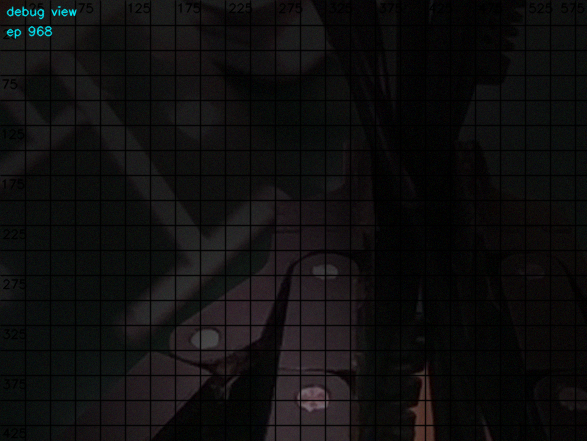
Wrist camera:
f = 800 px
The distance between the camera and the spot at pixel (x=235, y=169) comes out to 7 feet.
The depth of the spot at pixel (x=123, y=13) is 10 feet.
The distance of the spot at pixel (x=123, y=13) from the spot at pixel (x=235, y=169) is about 4 feet.
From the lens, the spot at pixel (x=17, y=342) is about 6 feet away.
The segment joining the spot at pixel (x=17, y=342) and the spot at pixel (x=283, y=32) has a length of 4 feet.
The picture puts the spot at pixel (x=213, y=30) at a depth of 8 feet.
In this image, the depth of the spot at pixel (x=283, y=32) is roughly 7 feet.
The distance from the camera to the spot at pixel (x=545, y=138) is 6 feet.
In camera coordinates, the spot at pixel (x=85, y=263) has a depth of 7 feet.
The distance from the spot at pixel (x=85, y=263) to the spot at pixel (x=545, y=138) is 4 feet.
